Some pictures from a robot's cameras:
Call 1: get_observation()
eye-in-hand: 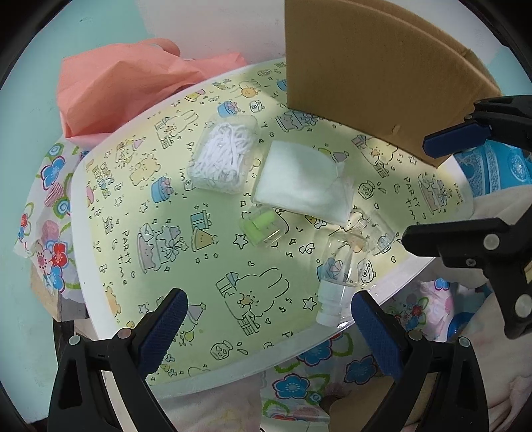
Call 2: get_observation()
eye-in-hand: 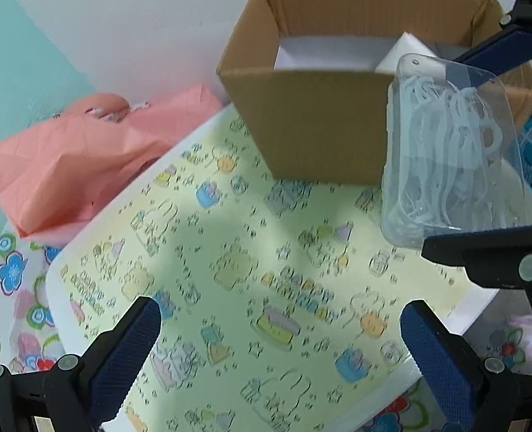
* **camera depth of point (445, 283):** 0.245 m.
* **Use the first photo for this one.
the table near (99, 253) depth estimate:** 0.200 m.
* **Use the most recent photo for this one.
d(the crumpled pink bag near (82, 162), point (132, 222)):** 0.100 m.
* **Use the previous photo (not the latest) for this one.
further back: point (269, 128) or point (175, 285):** Point (269, 128).
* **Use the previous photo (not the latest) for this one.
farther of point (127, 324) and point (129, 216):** Point (129, 216).
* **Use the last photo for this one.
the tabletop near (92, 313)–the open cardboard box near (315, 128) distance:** 0.332 m.
